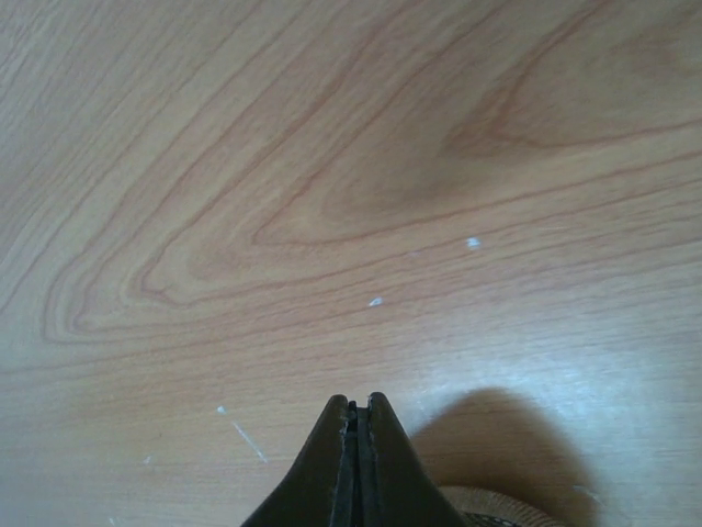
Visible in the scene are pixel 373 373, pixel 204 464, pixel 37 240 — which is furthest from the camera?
pixel 204 464

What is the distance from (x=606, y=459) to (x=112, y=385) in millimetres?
222

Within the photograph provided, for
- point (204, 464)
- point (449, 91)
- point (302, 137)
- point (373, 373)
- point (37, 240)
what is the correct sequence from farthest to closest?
point (204, 464) → point (37, 240) → point (373, 373) → point (302, 137) → point (449, 91)

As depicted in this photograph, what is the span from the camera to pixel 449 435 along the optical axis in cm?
14.1

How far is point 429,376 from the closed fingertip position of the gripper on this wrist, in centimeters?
4.5

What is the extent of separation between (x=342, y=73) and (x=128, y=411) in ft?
0.691

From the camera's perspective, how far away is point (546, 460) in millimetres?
129

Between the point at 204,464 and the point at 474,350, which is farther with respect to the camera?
the point at 204,464

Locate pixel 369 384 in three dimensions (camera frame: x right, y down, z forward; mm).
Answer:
(6, 42, 146)

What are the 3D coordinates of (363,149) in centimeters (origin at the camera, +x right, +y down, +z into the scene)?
(0.3, -2.9, 11.2)

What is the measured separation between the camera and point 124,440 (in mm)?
245

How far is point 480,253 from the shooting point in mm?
110

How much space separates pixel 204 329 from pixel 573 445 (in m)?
0.134

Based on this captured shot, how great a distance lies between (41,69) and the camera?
0.148 m

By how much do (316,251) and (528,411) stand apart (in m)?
0.078

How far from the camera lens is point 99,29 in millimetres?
130

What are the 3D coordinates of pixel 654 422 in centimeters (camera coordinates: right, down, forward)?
(7.9, 4.2, 11.0)

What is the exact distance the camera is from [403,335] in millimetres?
132

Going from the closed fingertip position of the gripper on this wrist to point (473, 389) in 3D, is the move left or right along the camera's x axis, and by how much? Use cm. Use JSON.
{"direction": "right", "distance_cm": 3.6}

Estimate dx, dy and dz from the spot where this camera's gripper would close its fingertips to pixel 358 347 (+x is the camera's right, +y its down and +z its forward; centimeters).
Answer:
(0.1, -0.4, 4.6)

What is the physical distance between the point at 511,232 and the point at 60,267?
0.195 m

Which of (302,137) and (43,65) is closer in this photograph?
(302,137)

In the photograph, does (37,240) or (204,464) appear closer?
(37,240)

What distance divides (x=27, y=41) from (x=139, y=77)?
0.050 m

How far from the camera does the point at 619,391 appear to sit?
110 mm

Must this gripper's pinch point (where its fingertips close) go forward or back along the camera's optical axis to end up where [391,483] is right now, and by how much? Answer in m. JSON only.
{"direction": "back", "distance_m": 0.037}

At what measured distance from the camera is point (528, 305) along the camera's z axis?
0.111m
